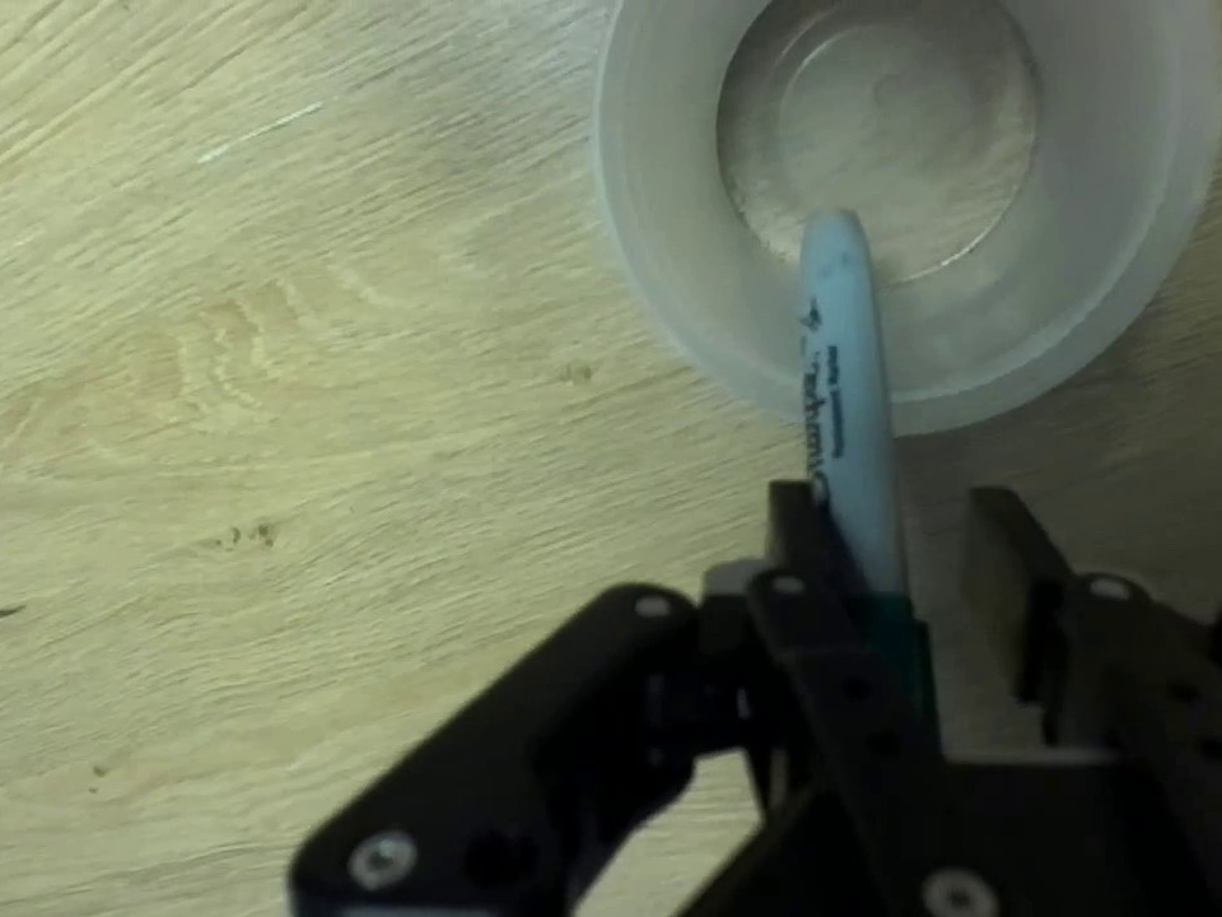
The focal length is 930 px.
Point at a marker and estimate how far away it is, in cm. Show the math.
Location: (842, 335)
Endpoints: (809, 481), (894, 469)
Apparent span = sqrt((894 - 809)^2 + (481 - 469)^2) = 86 px
Actual span: about 1.5 cm
Depth = focal length * actual span / apparent span = 930 * 1.5 / 86 = 16.2 cm
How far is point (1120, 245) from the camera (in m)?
0.188
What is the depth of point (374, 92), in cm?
25.1
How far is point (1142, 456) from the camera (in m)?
0.264
